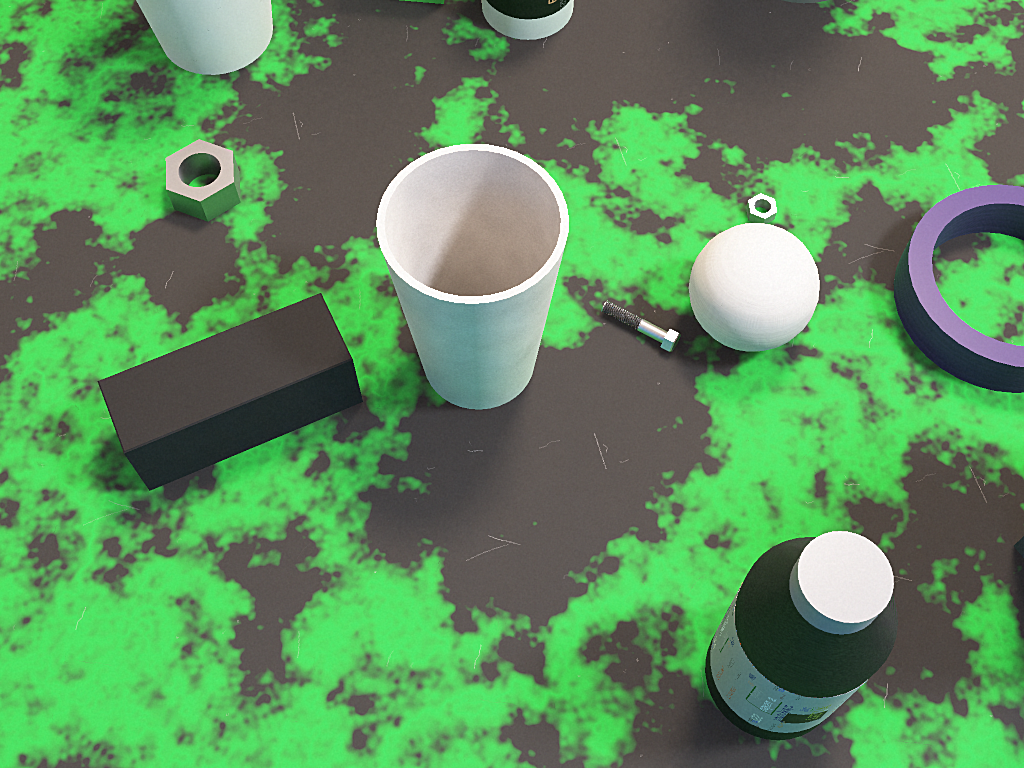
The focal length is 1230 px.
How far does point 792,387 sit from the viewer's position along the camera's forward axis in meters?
0.556

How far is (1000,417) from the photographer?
1.801 feet

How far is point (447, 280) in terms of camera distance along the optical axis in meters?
0.542

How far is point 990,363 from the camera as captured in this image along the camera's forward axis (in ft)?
1.764

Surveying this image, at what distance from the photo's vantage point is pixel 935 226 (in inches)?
22.30

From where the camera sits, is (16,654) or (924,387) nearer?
(16,654)

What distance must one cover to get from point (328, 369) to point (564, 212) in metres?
0.123

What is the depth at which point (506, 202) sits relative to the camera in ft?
1.641

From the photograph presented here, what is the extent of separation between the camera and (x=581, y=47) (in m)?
0.646

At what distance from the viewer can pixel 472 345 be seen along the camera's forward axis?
19.02 inches

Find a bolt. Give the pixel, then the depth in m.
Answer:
(643, 326), 0.562 m

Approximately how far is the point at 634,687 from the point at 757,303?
0.547 ft

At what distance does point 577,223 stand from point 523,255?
84 millimetres

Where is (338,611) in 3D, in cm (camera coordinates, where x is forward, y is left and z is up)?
(50.8, 7.2, -9.4)

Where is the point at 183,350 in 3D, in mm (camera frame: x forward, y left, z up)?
(517, 138, 14)

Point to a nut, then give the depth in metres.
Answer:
(197, 166), 0.602 metres

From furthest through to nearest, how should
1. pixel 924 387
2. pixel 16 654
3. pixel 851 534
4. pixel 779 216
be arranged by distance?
pixel 779 216
pixel 924 387
pixel 16 654
pixel 851 534

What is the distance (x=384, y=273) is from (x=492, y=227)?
86 millimetres

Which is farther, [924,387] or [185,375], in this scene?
[924,387]
